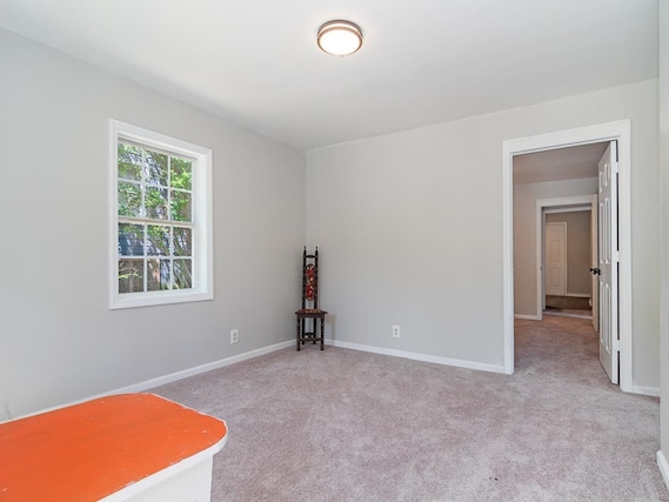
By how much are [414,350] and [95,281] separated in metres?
2.94

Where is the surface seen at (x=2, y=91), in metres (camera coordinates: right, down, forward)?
(-2.01, -0.97, 2.26)

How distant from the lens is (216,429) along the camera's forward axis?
3.05 ft

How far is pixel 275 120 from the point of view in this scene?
145 inches

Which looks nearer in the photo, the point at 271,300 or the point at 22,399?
the point at 22,399

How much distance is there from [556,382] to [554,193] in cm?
418

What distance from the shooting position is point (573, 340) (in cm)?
464

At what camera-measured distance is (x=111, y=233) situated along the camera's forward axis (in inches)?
108

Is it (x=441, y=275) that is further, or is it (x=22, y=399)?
(x=441, y=275)

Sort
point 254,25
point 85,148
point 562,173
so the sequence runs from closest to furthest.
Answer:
1. point 254,25
2. point 85,148
3. point 562,173

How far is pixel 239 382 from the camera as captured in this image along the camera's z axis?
10.2 ft

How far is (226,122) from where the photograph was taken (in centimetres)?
365

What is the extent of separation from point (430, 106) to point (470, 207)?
1.03 metres

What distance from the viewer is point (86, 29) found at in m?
2.26

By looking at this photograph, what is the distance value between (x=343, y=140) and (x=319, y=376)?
2650 mm

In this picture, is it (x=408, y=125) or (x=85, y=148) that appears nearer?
(x=85, y=148)

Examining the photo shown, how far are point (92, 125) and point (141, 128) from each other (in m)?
0.36

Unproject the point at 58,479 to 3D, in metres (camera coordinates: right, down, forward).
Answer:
(-0.53, 0.44, 0.71)

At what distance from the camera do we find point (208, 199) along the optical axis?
346 cm

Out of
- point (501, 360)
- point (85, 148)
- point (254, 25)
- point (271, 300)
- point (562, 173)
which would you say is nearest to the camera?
point (254, 25)

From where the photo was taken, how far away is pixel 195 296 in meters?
3.34

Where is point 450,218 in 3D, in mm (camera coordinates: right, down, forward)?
(1180, -333, 3659)

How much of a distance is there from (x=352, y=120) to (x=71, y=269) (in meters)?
2.70
